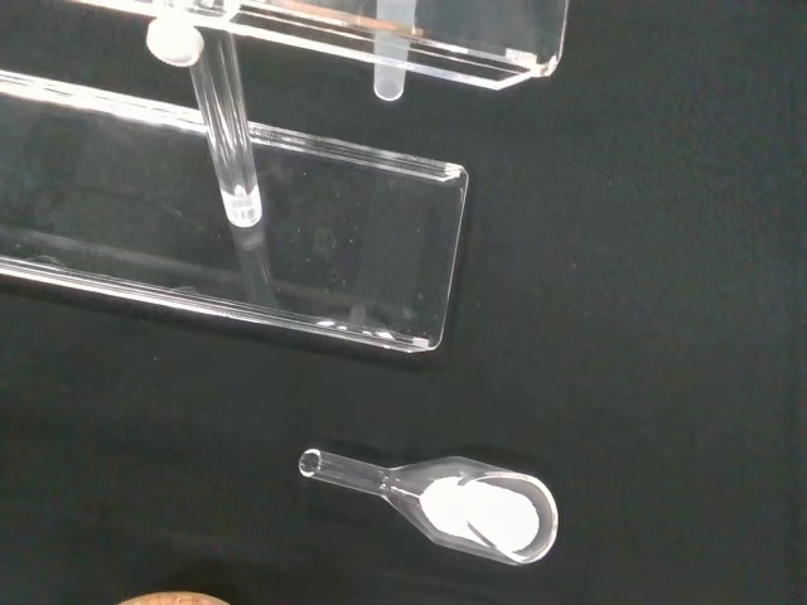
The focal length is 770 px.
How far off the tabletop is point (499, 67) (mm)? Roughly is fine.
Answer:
183 millimetres.
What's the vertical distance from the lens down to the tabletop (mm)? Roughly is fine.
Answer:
328 millimetres.
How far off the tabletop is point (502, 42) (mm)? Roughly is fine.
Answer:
186 millimetres.
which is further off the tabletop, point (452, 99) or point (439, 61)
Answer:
Point (439, 61).
